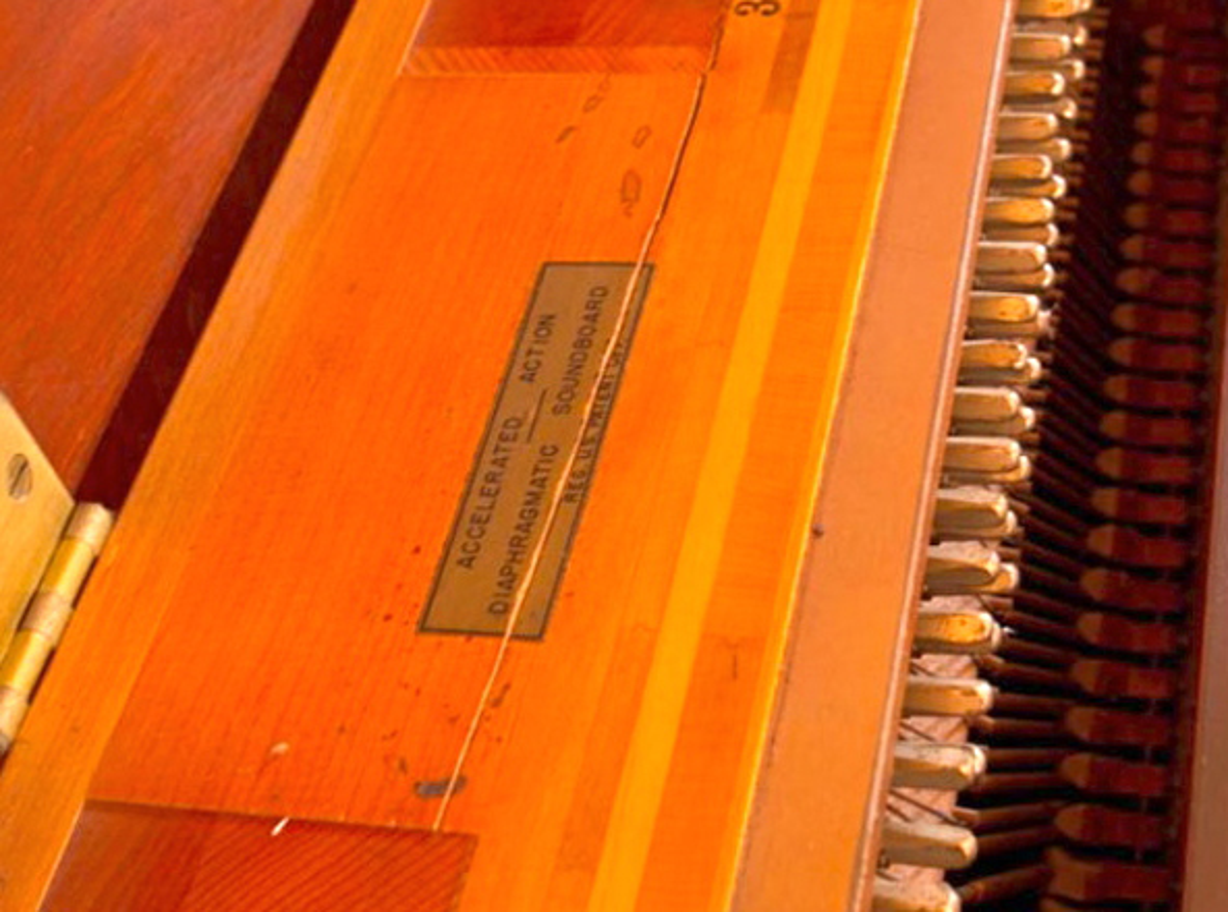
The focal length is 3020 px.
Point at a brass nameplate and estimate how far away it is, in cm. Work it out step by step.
Pixel: (538, 450)
Edges: (471, 633), (600, 264)
Size in the image = sqrt((600 - 471)^2 + (633 - 264)^2) = 391 px
Actual size ≈ 9.0 cm
Depth = focal length * actual size / size in the image = 3020 * 9.0 / 391 = 69.5 cm
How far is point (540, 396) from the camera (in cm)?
70.5
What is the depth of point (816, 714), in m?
0.664
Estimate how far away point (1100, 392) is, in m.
0.916
